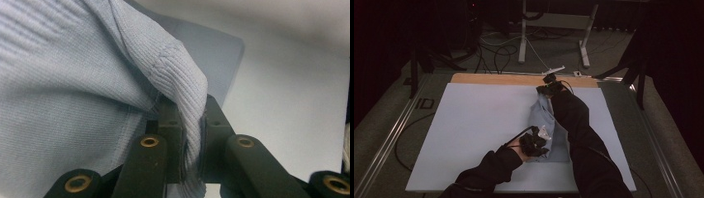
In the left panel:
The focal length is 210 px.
How far off is the surface at [242, 146] from whoever took this picture? Tell me briefly. About 7.1 centimeters from the camera.
From where this photo was taken, how far away is the surface at [238, 156]? Tell me briefly. Somewhere near 6.6 centimeters.
Distance of the surface at [200, 154] from the lens? Tell me briefly. Maybe 8.7 centimeters.
I want to know how far the surface at [325, 88] is from the camera. Tell me briefly. Depth: 18.1 centimeters.
Are the camera and the surface at [103, 125] separated by more than 20 centimeters? No
How far from the camera would you say the surface at [301, 165] is? Tell me briefly. Depth: 15.7 centimeters.
Would you say the surface at [123, 134] lies more than 20 centimeters from where the camera is? No
The surface at [301, 165] and the surface at [238, 156]: distance? Tell me briefly. Close to 12.1 centimeters.
